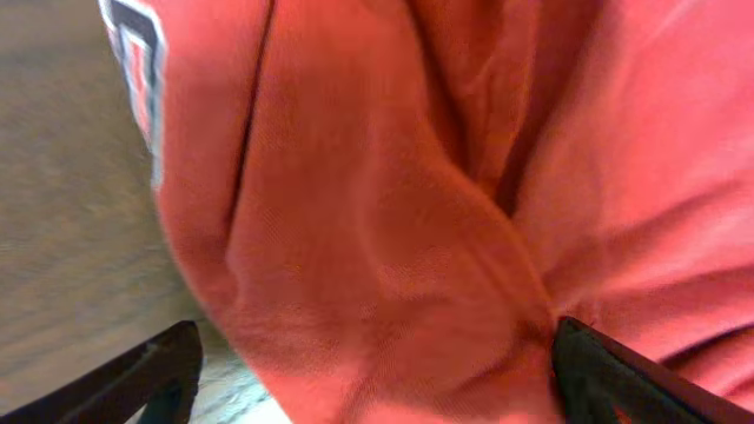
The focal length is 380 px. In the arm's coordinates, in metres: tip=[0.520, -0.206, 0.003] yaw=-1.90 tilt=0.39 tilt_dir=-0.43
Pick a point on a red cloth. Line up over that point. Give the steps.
Red cloth: pixel (480, 180)
Going straight down, the gripper lands at: (372, 350)
Gap right in the image ≈ 0.027 m
Gap up in the image ≈ 0.043 m
Image right, in the arm's axes = (cos(yaw), sin(yaw)) = (cos(-1.90), sin(-1.90)) = (-0.323, -0.946)
Image up, in the arm's axes = (-sin(yaw), cos(yaw)) = (0.946, -0.323)
Move = gap right × image right + gap up × image up = 0.027 × (-0.323, -0.946) + 0.043 × (0.946, -0.323) = (0.032, -0.039) m
New position = tip + move = (0.520, -0.206) + (0.032, -0.039) = (0.552, -0.245) m
Distance to move = √(0.032² + (-0.039)²) = 0.050 m
Lined up already (within 0.02 m)? 0.050 ≥ 0.02, so no
